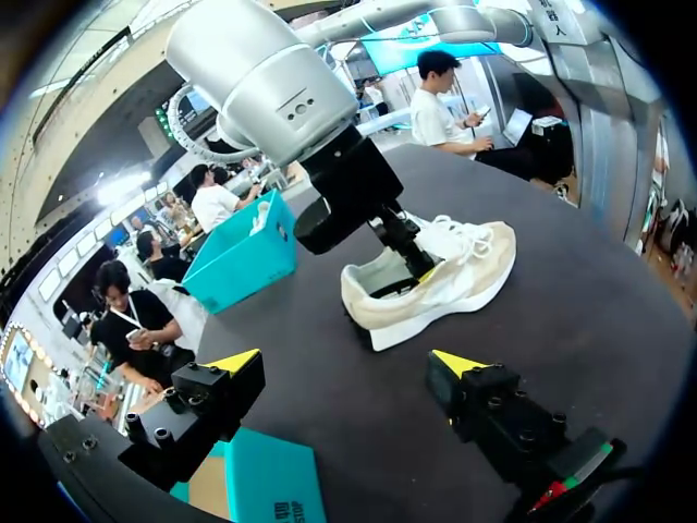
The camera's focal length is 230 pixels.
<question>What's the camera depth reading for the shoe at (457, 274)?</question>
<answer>approximately 26.7 centimetres</answer>
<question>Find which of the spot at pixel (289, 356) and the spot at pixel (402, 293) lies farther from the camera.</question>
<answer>the spot at pixel (289, 356)</answer>
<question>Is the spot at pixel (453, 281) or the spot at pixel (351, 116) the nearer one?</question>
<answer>the spot at pixel (351, 116)</answer>
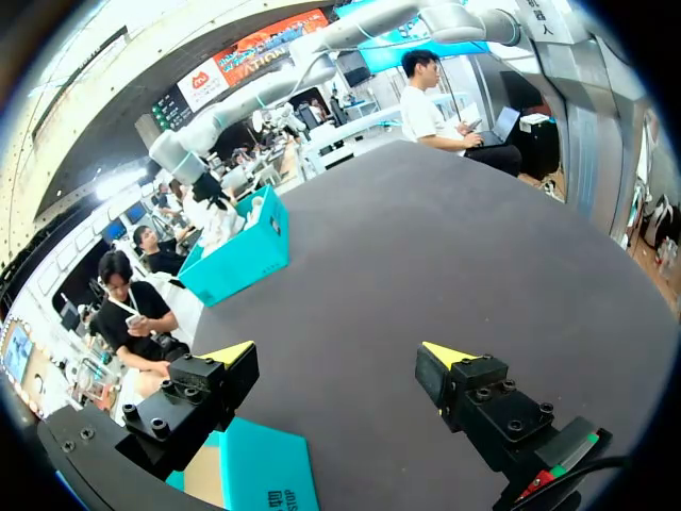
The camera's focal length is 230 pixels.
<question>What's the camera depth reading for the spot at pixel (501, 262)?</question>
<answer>approximately 30.0 centimetres</answer>
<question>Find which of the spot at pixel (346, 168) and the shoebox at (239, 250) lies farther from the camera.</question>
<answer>the spot at pixel (346, 168)</answer>
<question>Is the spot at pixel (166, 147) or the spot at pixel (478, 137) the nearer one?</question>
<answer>the spot at pixel (166, 147)</answer>
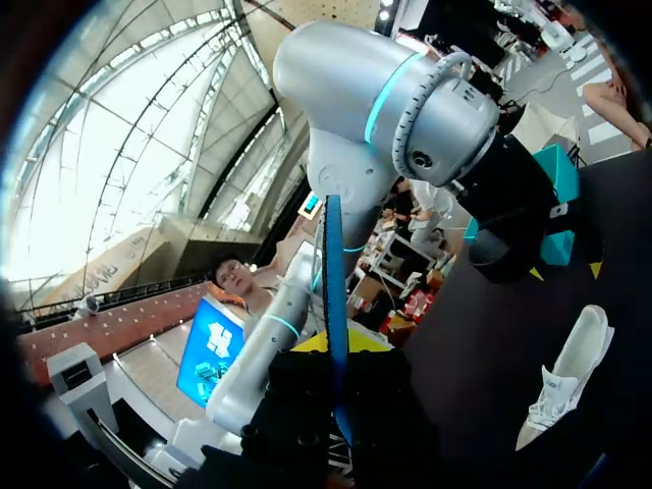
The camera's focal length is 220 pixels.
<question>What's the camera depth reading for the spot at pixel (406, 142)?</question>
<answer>approximately 13.5 centimetres</answer>
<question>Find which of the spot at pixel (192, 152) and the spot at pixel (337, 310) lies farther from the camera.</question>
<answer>the spot at pixel (192, 152)</answer>
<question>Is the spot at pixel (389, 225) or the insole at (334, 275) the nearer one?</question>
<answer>the insole at (334, 275)</answer>
